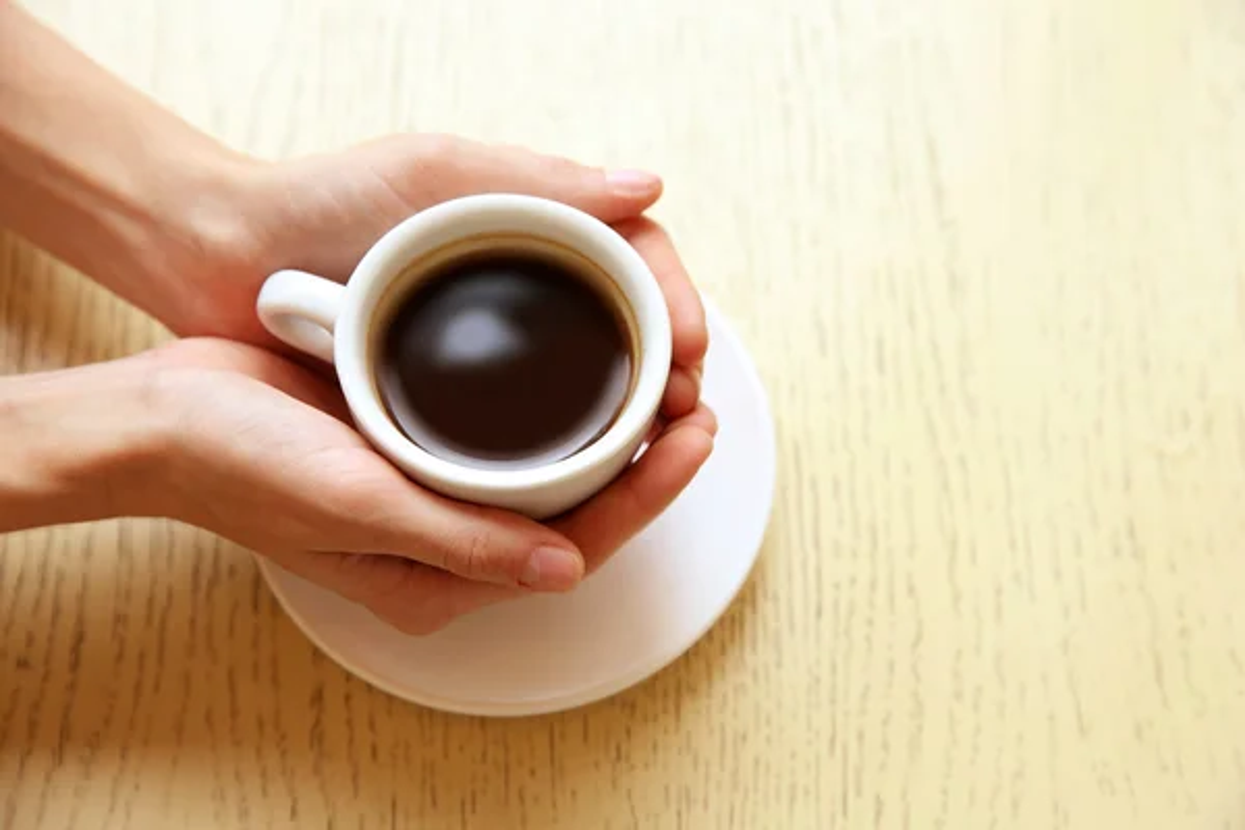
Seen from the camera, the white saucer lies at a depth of 53 cm.
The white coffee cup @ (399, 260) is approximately 8 cm in width.
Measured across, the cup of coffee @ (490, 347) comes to 8 cm.
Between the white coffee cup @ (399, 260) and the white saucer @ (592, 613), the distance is 11 cm.
